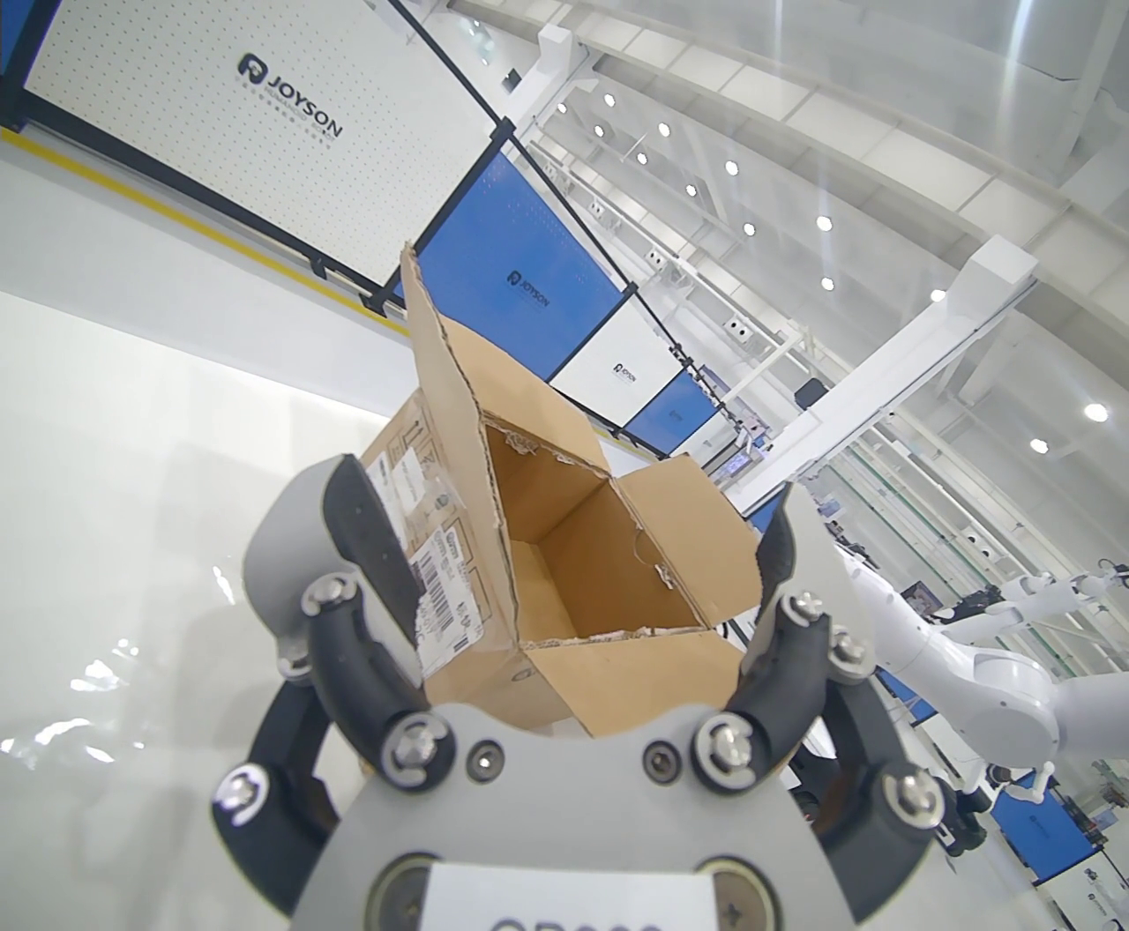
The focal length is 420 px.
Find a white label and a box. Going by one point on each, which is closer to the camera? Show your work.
White label: pixel (448, 621), depth ≈ 25.5 cm
Box: pixel (578, 592), depth ≈ 56.1 cm
Comparison: 25.5 < 56.1
Answer: white label
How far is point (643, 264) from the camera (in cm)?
717.3
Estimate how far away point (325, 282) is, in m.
2.095
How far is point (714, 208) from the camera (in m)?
7.091
